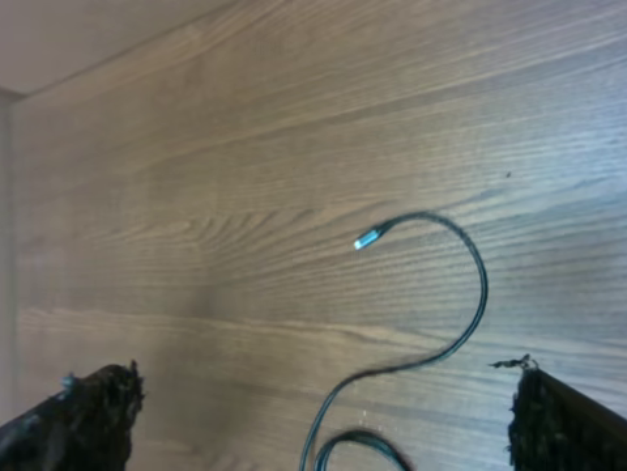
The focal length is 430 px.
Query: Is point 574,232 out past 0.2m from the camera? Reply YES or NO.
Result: YES
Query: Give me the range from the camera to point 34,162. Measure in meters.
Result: 0.762m
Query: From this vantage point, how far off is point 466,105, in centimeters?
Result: 35.6cm
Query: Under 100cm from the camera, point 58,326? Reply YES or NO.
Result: YES
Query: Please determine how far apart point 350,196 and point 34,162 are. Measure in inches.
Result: 25.1in
